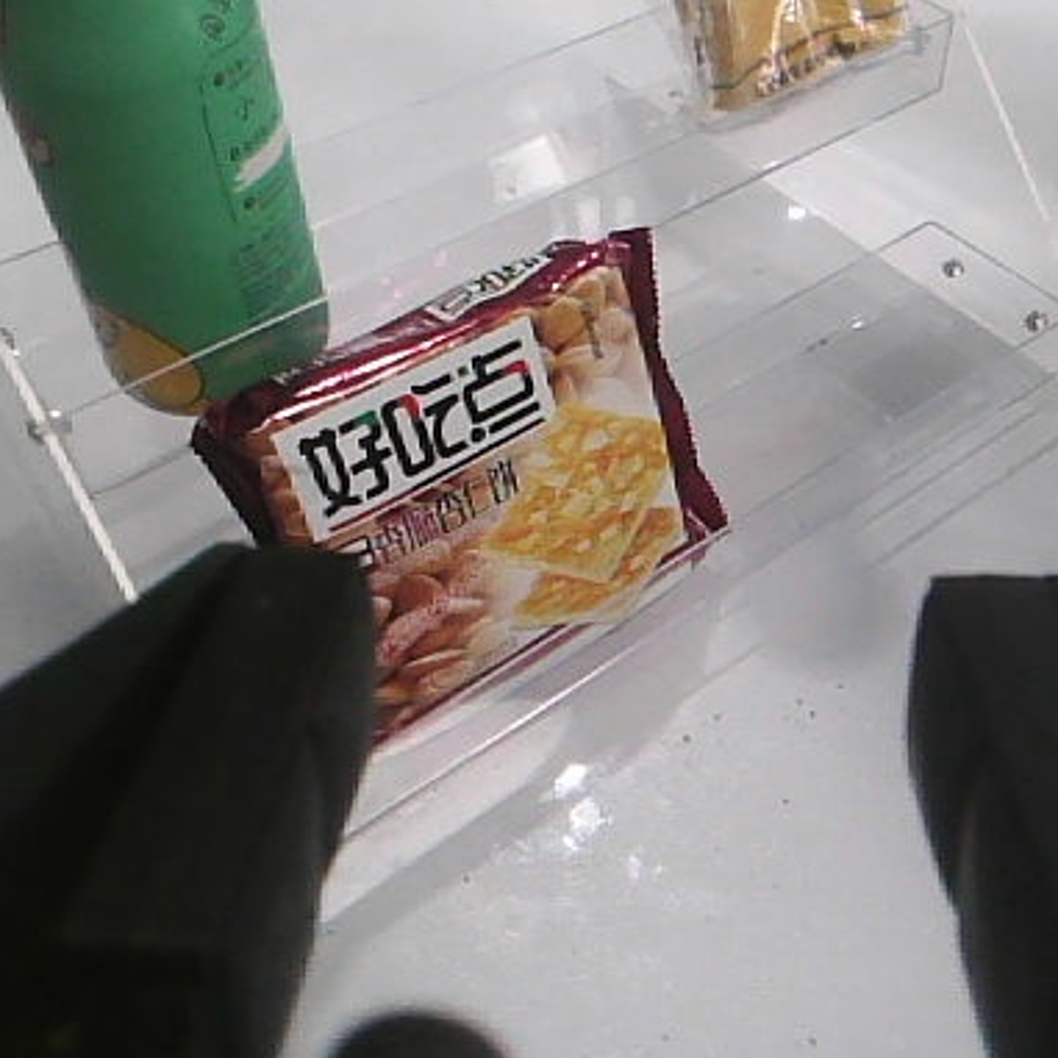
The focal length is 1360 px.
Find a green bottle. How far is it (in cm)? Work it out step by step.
Location: (126, 40)
Endpoints: (7, 98), (254, 5)
Size in pixels = sqrt((254 - 7)^2 + (98 - 5)^2) = 264 px
True size ≈ 6.3 cm
Distance = focal length * true size / size in pixels = 1360 * 6.3 / 264 = 32.5 cm
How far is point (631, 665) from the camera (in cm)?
44.7
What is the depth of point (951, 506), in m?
0.497
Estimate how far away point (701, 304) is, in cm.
58.5
